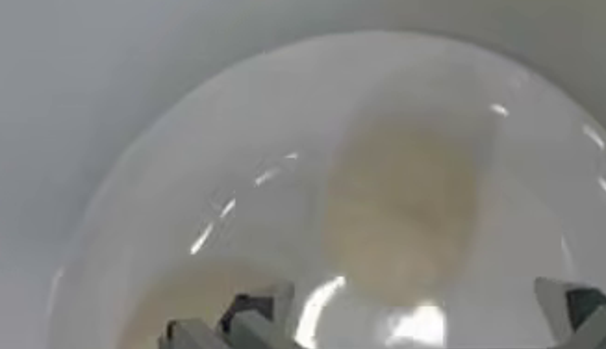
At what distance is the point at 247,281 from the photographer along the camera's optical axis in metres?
0.30

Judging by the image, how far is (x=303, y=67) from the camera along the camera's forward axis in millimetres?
291

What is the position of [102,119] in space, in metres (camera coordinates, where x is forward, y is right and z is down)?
(0.300, -0.091, -0.026)

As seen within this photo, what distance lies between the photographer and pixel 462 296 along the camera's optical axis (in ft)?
0.99

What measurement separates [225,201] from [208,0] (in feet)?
0.31

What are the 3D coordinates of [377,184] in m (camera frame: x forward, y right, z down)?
(0.299, 0.037, 0.005)

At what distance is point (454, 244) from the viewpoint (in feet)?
0.99

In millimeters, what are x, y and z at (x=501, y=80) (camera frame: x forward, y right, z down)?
(289, 97, -46)

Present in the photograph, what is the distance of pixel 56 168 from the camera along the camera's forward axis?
0.30 meters

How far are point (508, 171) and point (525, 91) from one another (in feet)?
0.13

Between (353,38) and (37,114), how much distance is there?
0.15 m

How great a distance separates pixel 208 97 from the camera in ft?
0.95

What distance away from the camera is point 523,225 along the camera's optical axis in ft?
0.97

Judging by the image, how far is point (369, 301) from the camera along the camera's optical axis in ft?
0.99

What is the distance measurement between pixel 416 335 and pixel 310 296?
0.06 metres

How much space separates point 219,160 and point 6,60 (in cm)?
10.6

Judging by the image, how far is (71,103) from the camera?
300 millimetres

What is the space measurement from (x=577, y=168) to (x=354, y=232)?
0.374ft
